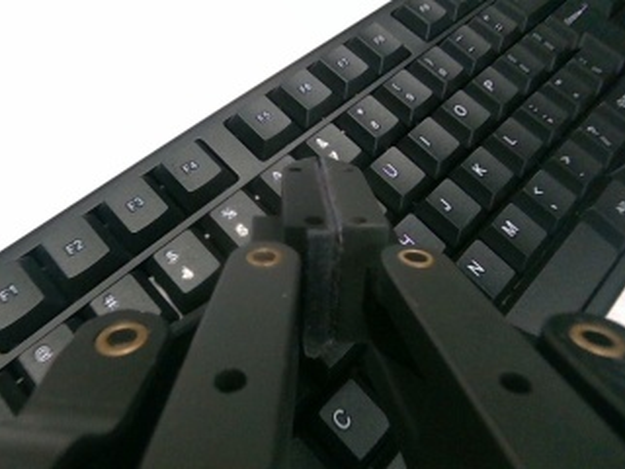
Q1. Range to point (22, 184), in inches? Number only.
A1. 5.1

Q2. For this image, determine the depth of point (458, 126). Use inches. Number only.
A2. 5.8

Q3. What's the camera's distance to point (602, 415), in inches? Number only.
A3. 2.2

Q4. I want to know how far point (79, 266) is from the camera. Use inches. Number only.
A4. 4.1

Q5. What's the distance from my viewpoint to point (344, 81), in inches? Number only.
A5. 5.7

Q6. From this vantage point, how far off is point (481, 212), in inches? Number only.
A6. 5.3

Q7. Need depth of point (317, 94) from the camera. Use inches. Number only.
A7. 5.6

Q8. If you measured straight from point (22, 184) to point (344, 81) with a ruler, what would you get, in inches? Number only.
A8. 4.4

